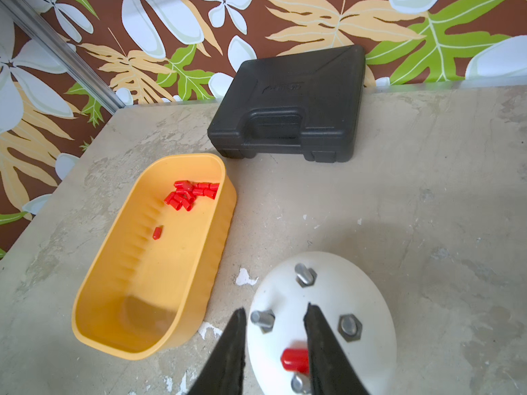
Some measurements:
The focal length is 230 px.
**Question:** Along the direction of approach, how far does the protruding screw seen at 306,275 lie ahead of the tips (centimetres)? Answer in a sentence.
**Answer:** For the fingertips to be even with the protruding screw seen at 306,275, the arm must advance 6.0 cm.

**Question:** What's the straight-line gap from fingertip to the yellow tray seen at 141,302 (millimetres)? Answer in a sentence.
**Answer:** The gap between the jaw tips and the yellow tray seen at 141,302 is about 314 mm.

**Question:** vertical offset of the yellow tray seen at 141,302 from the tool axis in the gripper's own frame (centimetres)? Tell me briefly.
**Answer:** You'd move 19.0 cm down.

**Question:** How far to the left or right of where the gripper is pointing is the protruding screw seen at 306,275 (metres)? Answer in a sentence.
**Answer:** With respect to the gripper tips, the lateral displacement of the protruding screw seen at 306,275 is 0.022 m to the right.

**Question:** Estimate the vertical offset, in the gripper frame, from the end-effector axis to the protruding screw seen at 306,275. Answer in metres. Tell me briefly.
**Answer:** It's 0.037 m down in the gripper's frame.

